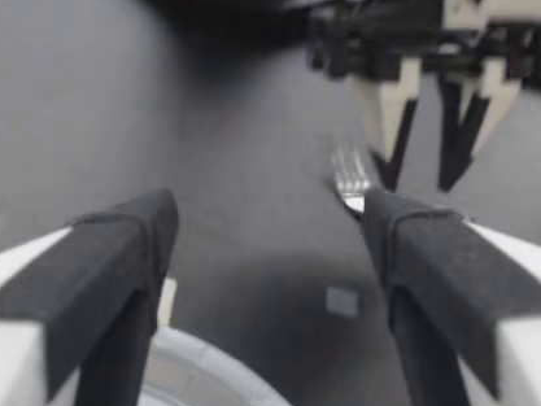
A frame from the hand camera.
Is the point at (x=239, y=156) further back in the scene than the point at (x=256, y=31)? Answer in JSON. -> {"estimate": false}
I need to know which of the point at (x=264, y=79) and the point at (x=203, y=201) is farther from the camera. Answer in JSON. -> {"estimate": "point at (x=264, y=79)"}
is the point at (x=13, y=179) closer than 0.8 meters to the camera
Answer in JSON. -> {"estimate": true}
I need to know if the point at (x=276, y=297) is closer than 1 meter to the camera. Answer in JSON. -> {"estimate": true}
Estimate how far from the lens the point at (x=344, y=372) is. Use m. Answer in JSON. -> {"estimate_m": 0.457}
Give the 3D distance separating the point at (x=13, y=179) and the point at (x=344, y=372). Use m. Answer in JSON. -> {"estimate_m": 0.222}
